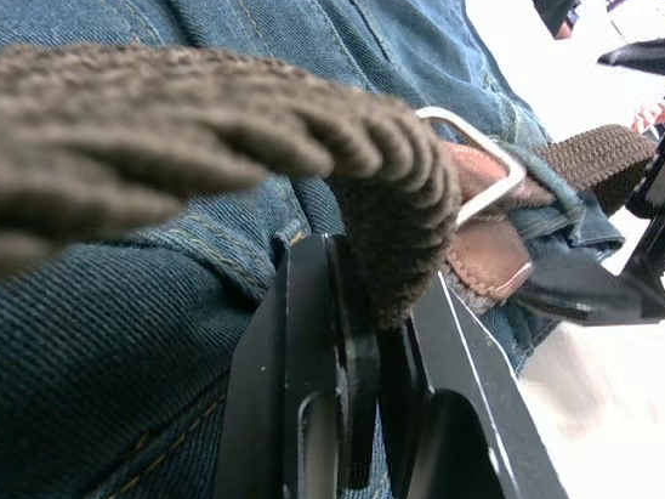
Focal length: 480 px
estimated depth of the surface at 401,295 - 2.5 inches
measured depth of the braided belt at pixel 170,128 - 1.5 inches
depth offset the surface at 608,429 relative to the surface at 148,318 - 5.4 inches
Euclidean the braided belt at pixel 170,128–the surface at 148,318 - 2.0 inches
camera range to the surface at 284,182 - 5.1 inches
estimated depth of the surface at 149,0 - 5.2 inches
